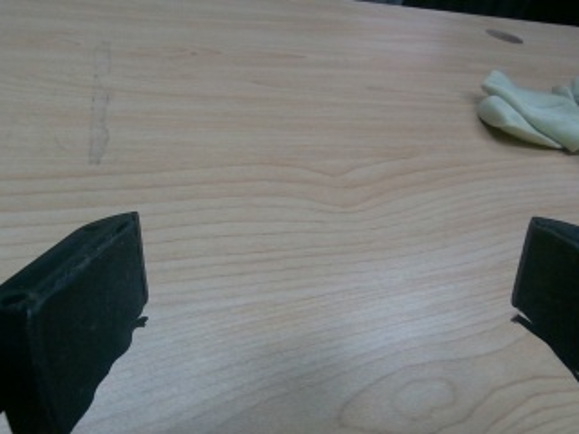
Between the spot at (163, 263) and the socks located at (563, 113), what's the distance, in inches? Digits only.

12.4

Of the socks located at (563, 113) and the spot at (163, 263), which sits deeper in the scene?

socks located at (563, 113)

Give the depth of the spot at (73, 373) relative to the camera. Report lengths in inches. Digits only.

2.5

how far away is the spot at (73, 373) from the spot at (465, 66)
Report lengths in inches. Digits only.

17.0

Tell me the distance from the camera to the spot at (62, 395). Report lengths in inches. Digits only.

2.4

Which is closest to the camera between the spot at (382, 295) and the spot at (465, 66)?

spot at (382, 295)

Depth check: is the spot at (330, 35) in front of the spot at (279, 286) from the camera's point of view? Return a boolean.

false

